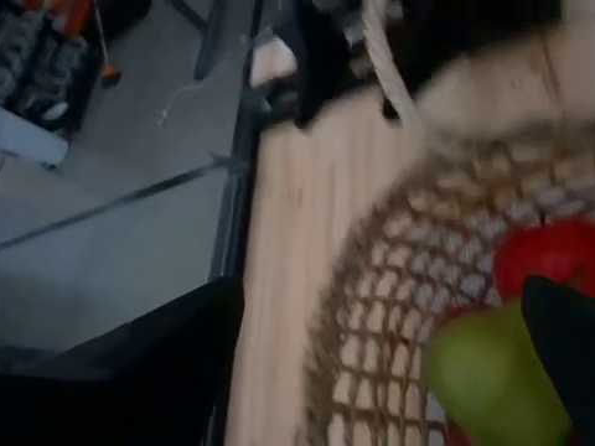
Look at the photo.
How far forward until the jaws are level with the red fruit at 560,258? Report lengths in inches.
4.6 in
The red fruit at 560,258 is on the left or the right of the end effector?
right
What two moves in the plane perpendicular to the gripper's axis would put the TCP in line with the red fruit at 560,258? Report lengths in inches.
right 4.3 in, then down 1.6 in
